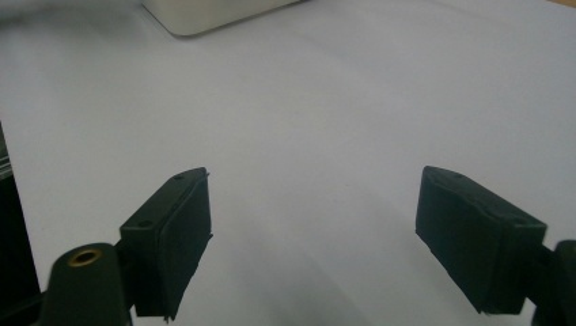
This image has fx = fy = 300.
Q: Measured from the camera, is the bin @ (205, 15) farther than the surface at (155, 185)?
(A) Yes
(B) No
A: (A)
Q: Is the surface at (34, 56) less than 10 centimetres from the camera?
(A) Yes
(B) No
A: (B)
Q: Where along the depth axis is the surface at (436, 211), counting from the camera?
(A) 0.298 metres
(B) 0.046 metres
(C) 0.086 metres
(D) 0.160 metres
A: (C)
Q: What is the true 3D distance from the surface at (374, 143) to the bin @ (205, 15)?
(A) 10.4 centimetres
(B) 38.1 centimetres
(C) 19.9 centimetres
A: (C)
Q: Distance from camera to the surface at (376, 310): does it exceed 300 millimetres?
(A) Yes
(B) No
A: (B)
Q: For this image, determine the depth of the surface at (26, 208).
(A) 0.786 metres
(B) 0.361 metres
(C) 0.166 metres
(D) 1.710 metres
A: (C)
